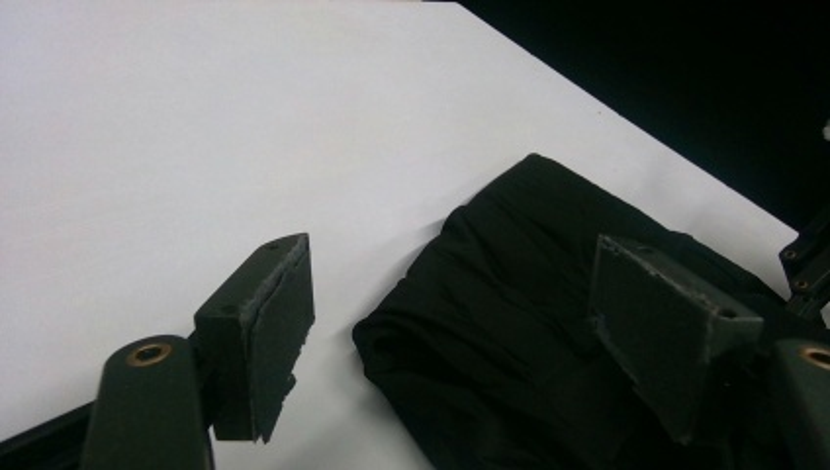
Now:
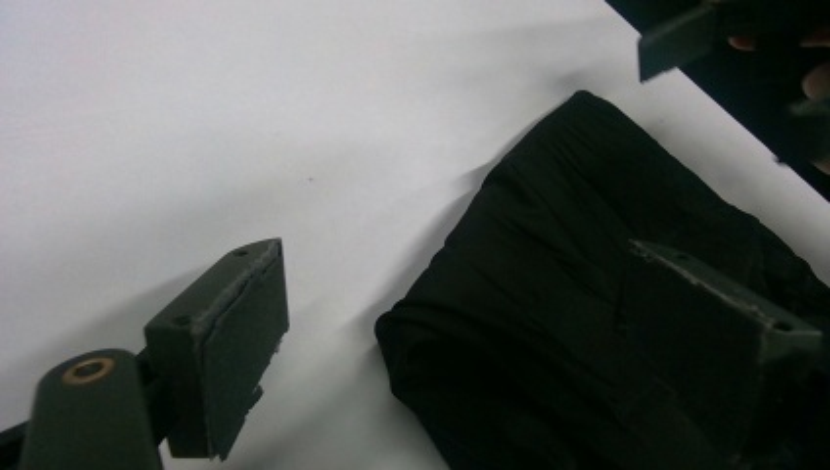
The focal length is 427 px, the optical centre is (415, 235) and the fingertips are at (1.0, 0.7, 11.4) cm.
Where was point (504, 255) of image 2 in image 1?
[452, 282]
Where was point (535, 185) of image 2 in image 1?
[481, 229]
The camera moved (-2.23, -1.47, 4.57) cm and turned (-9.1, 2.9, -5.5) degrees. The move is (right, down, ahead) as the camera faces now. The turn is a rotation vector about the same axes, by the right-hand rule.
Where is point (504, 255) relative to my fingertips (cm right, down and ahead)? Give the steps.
Match in image 1: (452, 282)
Lens distortion: small
Without the rotation = (452, 282) rotated by (9.1, -2.9, 5.5) degrees = (429, 216)
Disparity in x = 429 - 504 = -75 px
Pixels from centre = 429 - 415 = 14 px
Depth = (focal length * move right - pixels from centre * move ahead) / disparity = (427 * (-2.23) - 14 * 4.57) / (-75) = (-952.21 - 63.98) / (-75) = -1016.19 / (-75) = 13.5 cm
Right of the camera = (x - centre x) * depth / focal length = (504 - 415) * 13.5 / 427 = 2.8 cm
Down from the camera = (y - centre y) * depth / focal length = (255 - 235) * 13.5 / 427 = 0.6 cm
Offset = (right, down, depth) - fingertips = (2.8, 0.6, 13.5) - (1.0, 0.7, 11.4) = (1.8, -0.1, 2.1) cm
Between the fingers? no
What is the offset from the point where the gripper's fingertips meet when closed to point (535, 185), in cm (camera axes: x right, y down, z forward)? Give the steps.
Match in image 1: (481, 229)
Lens distortion: small
Without the rotation = (481, 229) rotated by (9.1, -2.9, 5.5) degrees = (463, 166)
Disparity in x = 463 - 535 = -72 px
Pixels from centre = 463 - 415 = 48 px
Depth = (focal length * move right - pixels from centre * move ahead) / disparity = (427 * (-2.23) - 48 * 4.57) / (-72) = (-952.21 - 219.36) / (-72) = -1171.57 / (-72) = 16.3 cm
Right of the camera = (x - centre x) * depth / focal length = (535 - 415) * 16.3 / 427 = 4.6 cm
Down from the camera = (y - centre y) * depth / focal length = (185 - 235) * 16.3 / 427 = -1.9 cm
Offset = (right, down, depth) - fingertips = (4.6, -1.9, 16.3) - (1.0, 0.7, 11.4) = (3.6, -2.6, 4.9) cm
Between the fingers? no
